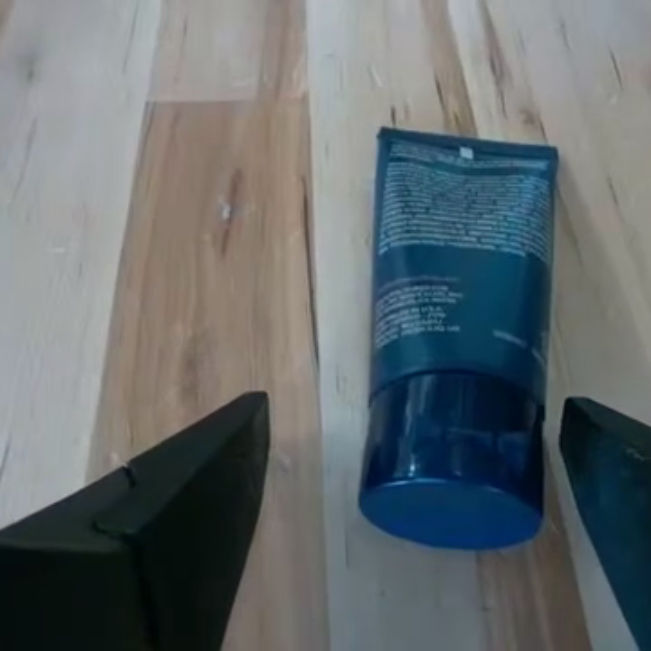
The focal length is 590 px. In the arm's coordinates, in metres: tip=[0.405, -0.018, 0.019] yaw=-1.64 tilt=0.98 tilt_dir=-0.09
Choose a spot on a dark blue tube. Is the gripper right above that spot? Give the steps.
Dark blue tube: pixel (456, 335)
Spot straight below the gripper: (419, 433)
Gap right in the picture ≈ 0.004 m
Gap up in the picture ≈ 0.008 m
Picture right, in the arm's axes = (cos(yaw), sin(yaw)) = (cos(-1.64), sin(-1.64)) = (-0.069, -0.998)
Picture up, in the arm's axes = (-sin(yaw), cos(yaw)) = (0.998, -0.069)
Move = gap right · picture right + gap up · picture up = 0.004 · (-0.069, -0.998) + 0.008 · (0.998, -0.069) = (0.008, -0.005) m
Target = tip + move = (0.405, -0.018) + (0.008, -0.005) = (0.413, -0.023) m
Distance to move = √(0.008² + (-0.005)²) = 0.009 m
Lined up (within 0.02 m)? 0.009 < 0.02, so yes
